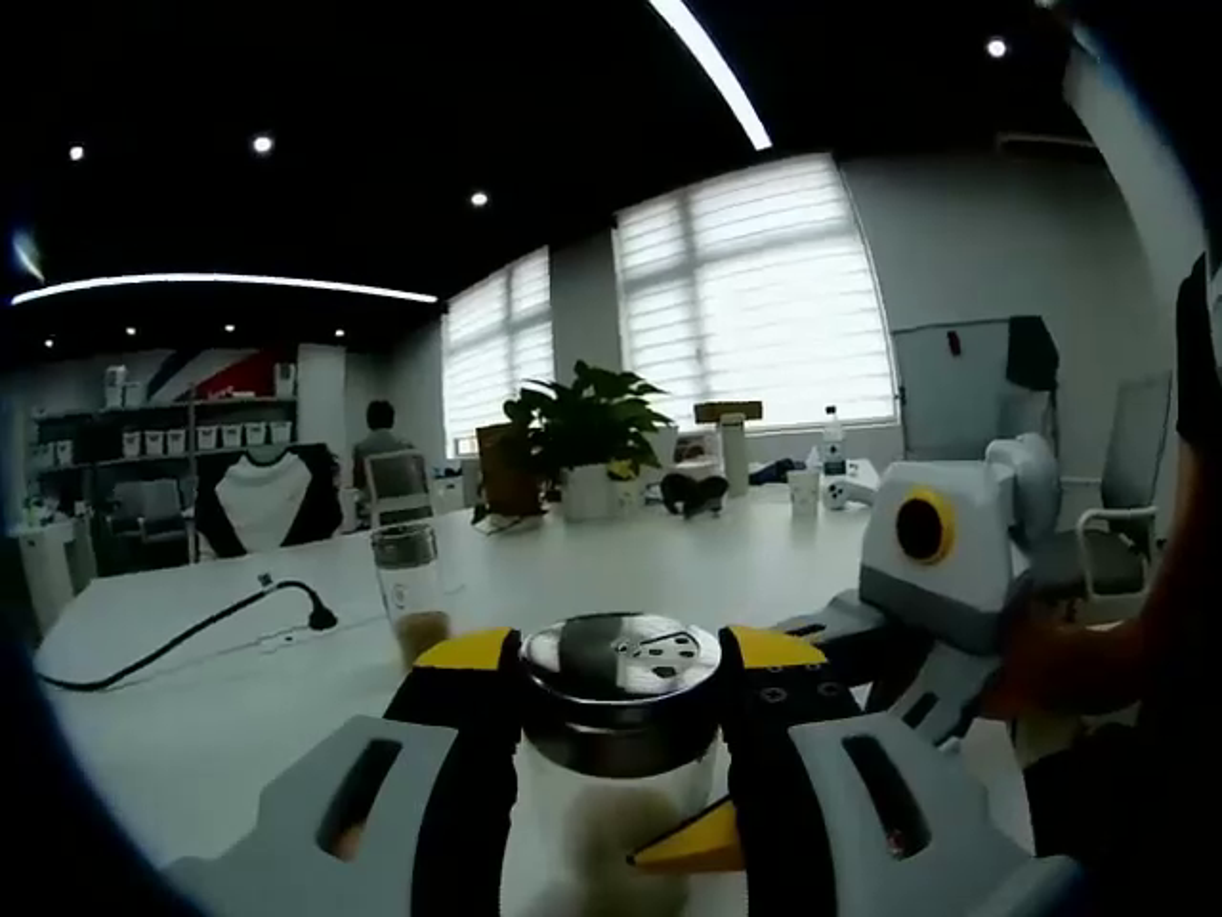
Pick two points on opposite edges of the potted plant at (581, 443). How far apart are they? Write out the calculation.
Actual size ≈ 32.8 cm
Edge pixels: (528, 464), (659, 413)
Apparent size = sqrt((659 - 528)^2 + (464 - 413)^2) = 141 px
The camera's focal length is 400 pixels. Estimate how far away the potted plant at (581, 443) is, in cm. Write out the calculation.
Distance = focal length * actual size / apparent size = 400 * 32.8 / 141 = 93.0 cm
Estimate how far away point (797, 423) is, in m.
2.15
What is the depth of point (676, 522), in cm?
81.0
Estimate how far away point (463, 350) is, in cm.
381.7
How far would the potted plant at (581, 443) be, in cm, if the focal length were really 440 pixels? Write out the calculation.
Distance = focal length * actual size / apparent size = 440 * 32.8 / 141 = 102.4 cm
